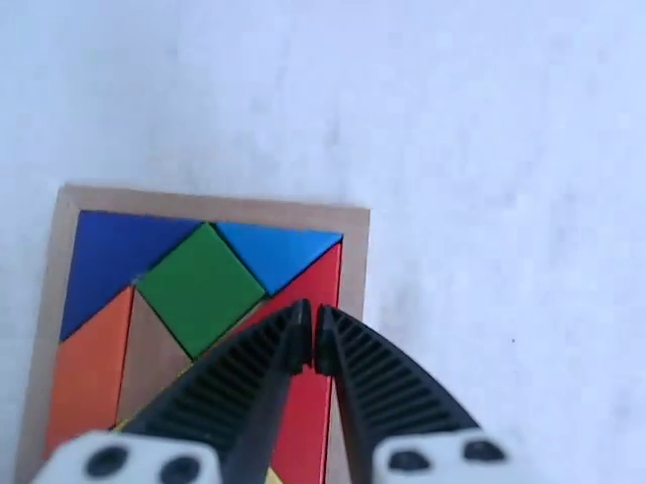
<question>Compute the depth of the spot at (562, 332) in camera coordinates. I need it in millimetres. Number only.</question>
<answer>167</answer>
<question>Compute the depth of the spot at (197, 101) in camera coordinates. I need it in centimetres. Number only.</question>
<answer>18.2</answer>
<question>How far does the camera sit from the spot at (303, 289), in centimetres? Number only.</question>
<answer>16.5</answer>
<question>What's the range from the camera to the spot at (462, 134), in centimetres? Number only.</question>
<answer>17.7</answer>
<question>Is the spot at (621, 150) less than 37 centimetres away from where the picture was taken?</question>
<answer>Yes</answer>
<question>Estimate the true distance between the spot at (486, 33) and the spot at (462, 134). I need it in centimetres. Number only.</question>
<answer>4.2</answer>
